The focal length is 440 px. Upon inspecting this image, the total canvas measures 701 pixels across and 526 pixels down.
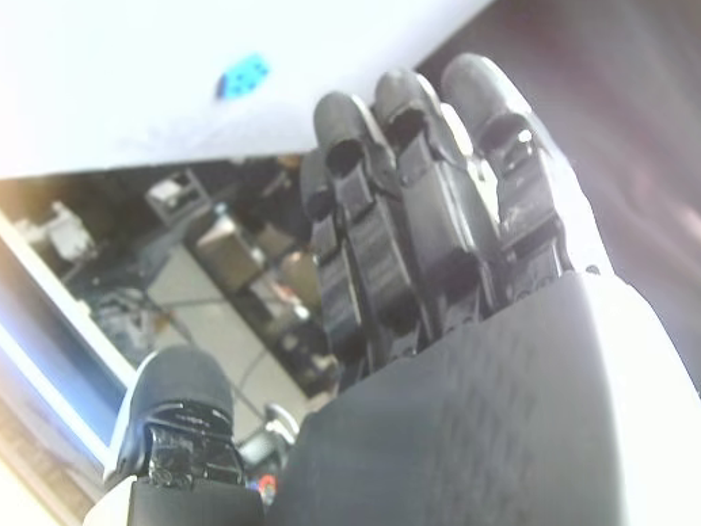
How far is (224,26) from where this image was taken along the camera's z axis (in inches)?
14.35

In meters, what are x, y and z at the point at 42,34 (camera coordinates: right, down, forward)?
(-0.165, -0.123, 0.261)

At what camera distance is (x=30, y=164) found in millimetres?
346

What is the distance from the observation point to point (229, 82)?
1.442 ft

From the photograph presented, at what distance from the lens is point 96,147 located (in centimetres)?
38.4

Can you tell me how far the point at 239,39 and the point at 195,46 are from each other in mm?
45

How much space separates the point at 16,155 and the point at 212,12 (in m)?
0.17

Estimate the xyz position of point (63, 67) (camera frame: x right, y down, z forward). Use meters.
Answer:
(-0.172, -0.118, 0.291)

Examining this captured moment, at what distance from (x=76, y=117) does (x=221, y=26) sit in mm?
125

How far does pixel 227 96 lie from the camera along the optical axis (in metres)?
0.46

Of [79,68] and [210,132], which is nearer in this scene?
[79,68]

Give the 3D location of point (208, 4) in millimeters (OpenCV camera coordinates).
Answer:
(-98, -180, 331)

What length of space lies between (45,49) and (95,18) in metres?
0.03

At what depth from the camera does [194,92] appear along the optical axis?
41.8 centimetres

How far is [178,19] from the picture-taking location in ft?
1.06

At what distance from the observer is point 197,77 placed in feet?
1.31

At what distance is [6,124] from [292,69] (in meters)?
0.29

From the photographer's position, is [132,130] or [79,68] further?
[132,130]

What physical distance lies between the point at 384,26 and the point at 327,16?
0.491 feet

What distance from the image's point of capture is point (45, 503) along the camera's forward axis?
0.47 meters
